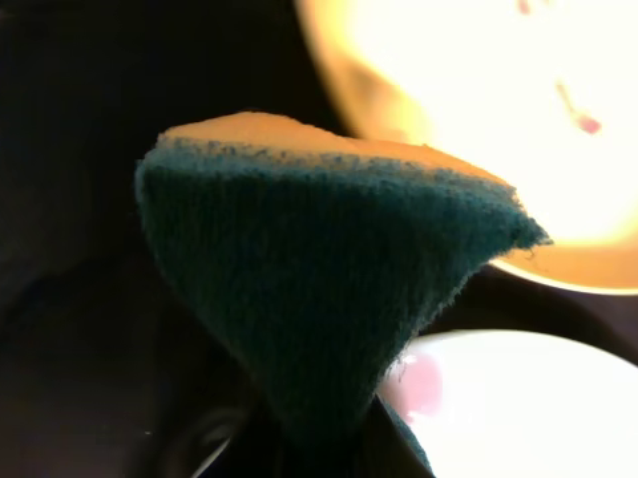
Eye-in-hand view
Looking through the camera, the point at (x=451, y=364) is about 124 mm away.
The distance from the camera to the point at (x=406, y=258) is 61 mm.
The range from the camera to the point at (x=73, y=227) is 112 mm.
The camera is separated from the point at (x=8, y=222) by 110 mm.
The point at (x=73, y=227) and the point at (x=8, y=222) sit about 16 mm from each other.
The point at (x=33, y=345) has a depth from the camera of 112 mm.
